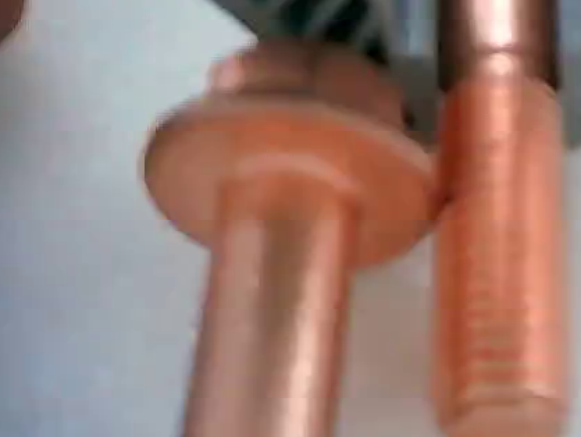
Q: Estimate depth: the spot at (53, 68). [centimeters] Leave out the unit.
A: 12.0
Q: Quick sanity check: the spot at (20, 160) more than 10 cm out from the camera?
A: Yes.
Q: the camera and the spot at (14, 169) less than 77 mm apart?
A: No.
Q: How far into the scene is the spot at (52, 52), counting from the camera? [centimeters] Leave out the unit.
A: 11.8
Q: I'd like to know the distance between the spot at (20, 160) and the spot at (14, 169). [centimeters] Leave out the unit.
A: 0.3
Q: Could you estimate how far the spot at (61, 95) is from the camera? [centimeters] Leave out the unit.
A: 12.2
